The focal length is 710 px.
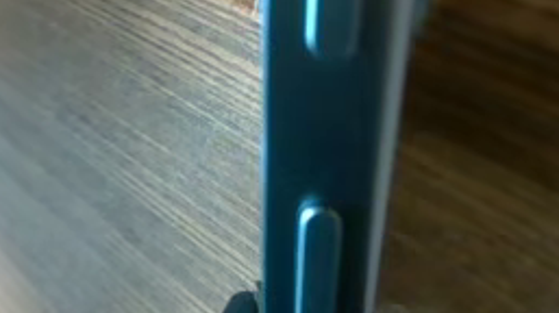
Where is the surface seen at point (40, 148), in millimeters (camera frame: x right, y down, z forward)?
(-71, -3, 213)

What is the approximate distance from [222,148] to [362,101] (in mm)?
105

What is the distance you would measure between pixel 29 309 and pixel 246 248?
0.397 feet

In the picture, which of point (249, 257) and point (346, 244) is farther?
point (249, 257)

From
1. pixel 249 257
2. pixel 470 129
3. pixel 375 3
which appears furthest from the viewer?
pixel 249 257

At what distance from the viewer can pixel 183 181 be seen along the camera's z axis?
0.554 feet

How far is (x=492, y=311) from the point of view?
0.120 meters

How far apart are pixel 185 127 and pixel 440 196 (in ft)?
0.216

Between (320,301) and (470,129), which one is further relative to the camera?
(470,129)

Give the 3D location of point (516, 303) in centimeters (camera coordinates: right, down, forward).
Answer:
(3.8, 2.3, 11.6)

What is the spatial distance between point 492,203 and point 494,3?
0.032 metres

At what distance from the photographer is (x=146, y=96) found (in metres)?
0.170

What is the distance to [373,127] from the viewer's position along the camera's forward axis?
0.054 meters

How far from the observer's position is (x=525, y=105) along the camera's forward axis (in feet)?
0.345

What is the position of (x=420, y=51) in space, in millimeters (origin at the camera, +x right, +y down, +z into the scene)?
(24, -18, 115)

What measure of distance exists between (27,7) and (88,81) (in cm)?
3.4

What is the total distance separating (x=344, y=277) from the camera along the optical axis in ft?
0.200

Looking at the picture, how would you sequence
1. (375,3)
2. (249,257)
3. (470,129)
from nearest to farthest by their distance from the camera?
1. (375,3)
2. (470,129)
3. (249,257)

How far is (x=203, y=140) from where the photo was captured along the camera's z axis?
160 mm

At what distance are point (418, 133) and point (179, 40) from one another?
6.3 cm

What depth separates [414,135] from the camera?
121 millimetres

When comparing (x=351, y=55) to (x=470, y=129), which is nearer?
(x=351, y=55)

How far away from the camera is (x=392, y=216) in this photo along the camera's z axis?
0.128 meters
